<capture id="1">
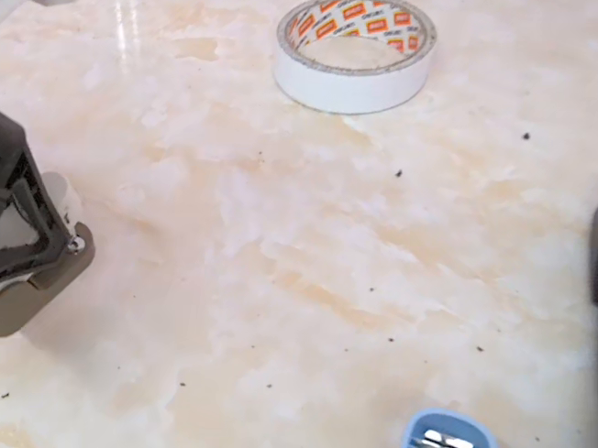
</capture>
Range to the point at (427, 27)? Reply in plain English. The depth is 0.42 meters.
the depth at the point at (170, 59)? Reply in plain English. Somewhere near 0.44 meters.
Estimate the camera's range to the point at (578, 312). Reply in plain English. I'd estimate 0.31 meters.
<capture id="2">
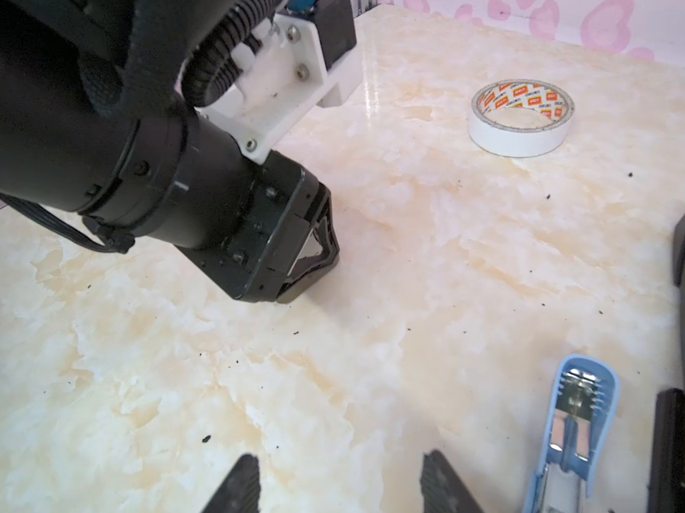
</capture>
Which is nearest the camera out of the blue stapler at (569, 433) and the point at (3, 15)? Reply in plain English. Should be the point at (3, 15).
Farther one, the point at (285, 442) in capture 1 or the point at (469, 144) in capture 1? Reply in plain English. The point at (469, 144) in capture 1 sits farther back.
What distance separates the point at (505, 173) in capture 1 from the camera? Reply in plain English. That's 0.37 meters.
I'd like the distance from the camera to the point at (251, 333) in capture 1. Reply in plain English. Estimated at 0.29 meters.
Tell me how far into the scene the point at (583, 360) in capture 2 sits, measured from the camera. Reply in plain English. Around 0.18 meters.
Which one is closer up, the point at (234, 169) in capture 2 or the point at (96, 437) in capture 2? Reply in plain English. The point at (234, 169) in capture 2 is nearer the lens.
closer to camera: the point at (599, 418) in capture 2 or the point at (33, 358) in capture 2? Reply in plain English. Should be the point at (599, 418) in capture 2.
